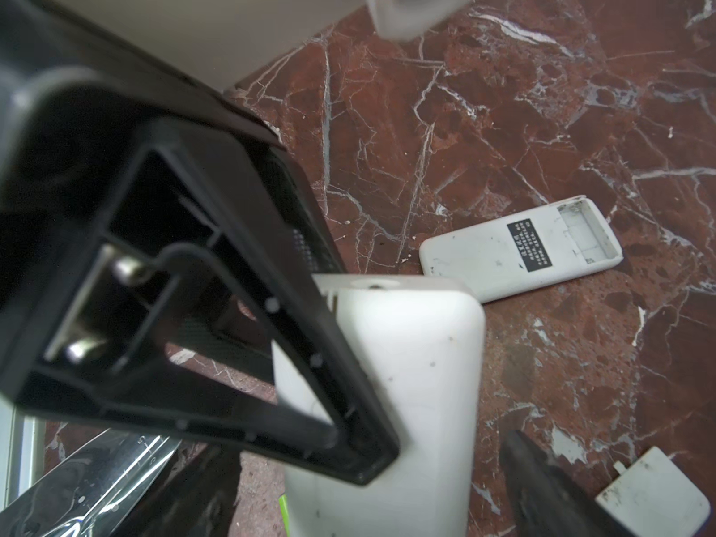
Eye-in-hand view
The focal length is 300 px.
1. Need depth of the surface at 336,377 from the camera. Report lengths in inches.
2.6
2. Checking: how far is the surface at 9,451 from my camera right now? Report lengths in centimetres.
23.1
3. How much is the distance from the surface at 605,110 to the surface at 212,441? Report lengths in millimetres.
364
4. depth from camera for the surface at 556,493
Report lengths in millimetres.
65
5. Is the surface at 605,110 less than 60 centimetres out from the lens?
Yep
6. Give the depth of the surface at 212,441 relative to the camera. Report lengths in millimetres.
70
